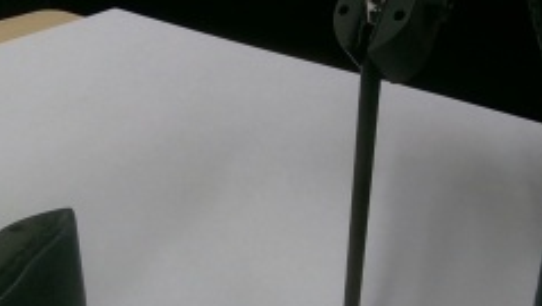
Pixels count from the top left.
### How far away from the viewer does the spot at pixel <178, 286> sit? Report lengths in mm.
234 mm

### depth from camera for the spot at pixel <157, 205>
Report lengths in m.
0.288 m

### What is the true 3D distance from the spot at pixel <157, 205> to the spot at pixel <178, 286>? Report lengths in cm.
6.8 cm

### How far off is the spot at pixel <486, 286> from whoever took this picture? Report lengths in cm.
26.8 cm

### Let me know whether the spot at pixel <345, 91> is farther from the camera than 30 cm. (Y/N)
Y

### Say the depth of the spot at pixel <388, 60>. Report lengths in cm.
13.9 cm

